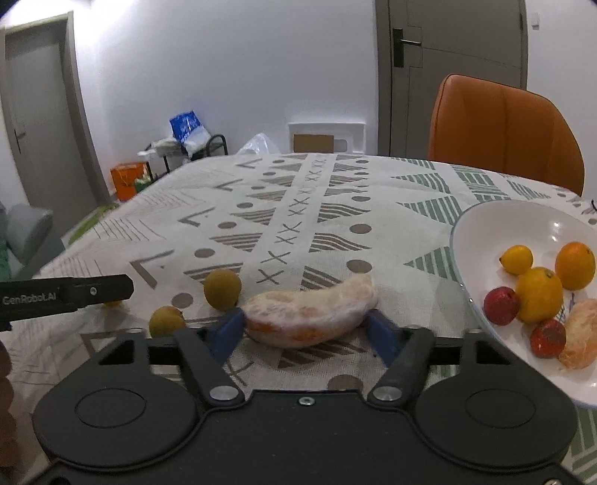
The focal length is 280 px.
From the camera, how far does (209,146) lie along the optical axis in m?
1.67

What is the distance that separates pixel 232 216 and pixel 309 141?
1.43 meters

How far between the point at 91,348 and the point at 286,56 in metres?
1.68

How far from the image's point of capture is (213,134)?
5.748ft

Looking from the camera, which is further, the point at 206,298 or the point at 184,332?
the point at 206,298

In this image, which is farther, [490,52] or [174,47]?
[174,47]

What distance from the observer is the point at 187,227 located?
0.27m

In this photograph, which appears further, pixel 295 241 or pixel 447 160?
pixel 447 160

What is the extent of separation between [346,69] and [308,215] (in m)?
1.44

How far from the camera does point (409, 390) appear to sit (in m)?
0.06

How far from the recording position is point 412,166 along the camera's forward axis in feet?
1.21

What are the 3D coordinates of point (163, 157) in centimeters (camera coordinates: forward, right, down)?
(191.8, -113.9, -70.0)

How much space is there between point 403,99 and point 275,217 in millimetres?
1434

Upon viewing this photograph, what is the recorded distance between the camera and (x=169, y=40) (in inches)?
53.70

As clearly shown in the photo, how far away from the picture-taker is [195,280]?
7.99 inches

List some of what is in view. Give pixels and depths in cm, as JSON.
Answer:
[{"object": "shiny white bowl", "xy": [496, 228], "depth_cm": 19.4}, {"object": "tabletop", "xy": [299, 209], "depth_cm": 27.9}]

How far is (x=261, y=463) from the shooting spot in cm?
3.7

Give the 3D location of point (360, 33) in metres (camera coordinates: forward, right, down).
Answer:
(1.167, 0.289, -1.161)
